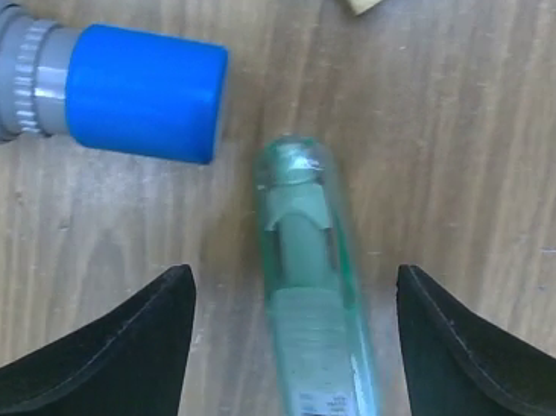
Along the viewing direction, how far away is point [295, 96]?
around 149 millimeters
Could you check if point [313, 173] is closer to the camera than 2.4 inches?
no
